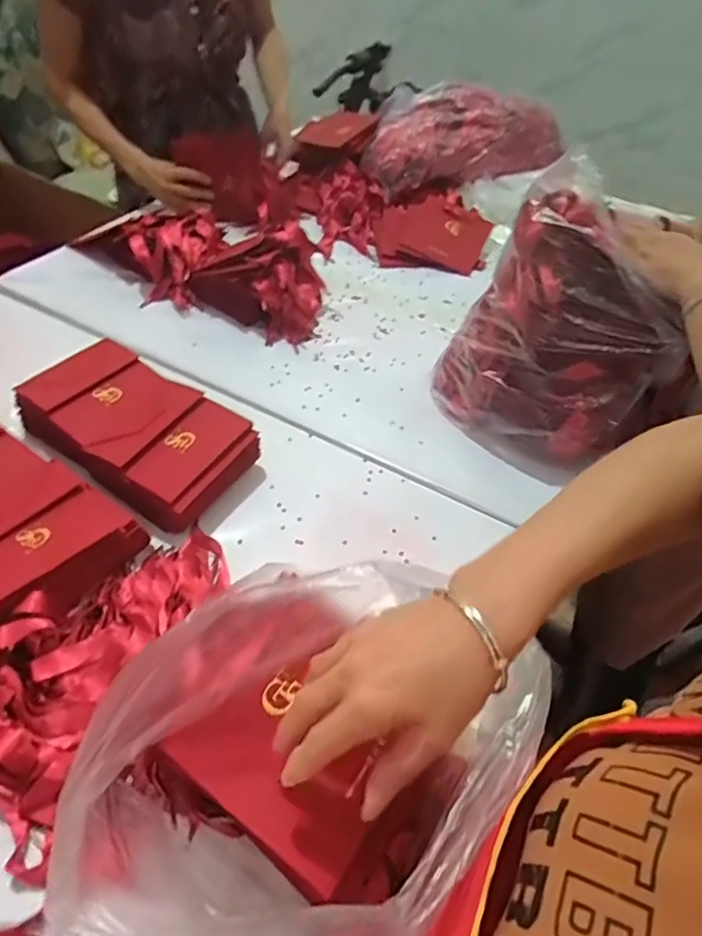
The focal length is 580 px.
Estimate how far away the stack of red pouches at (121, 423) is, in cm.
70.8
